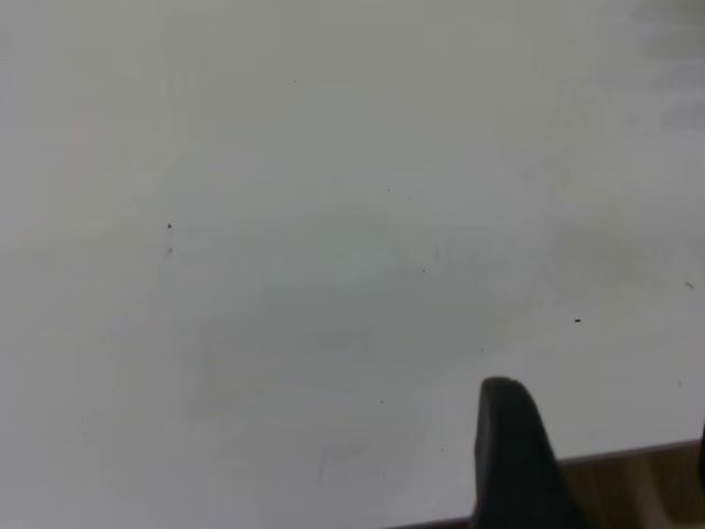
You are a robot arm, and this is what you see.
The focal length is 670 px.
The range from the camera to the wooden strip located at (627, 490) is 0.404 m.
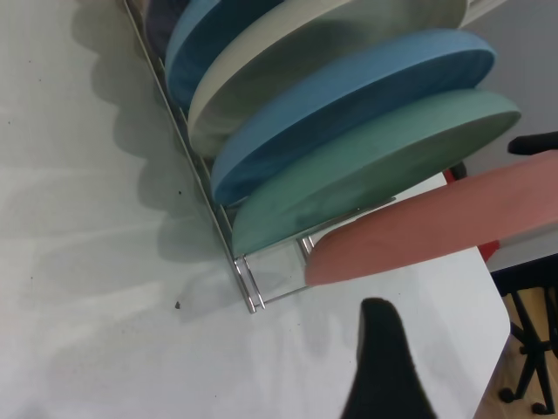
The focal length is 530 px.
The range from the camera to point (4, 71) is 0.292 m.
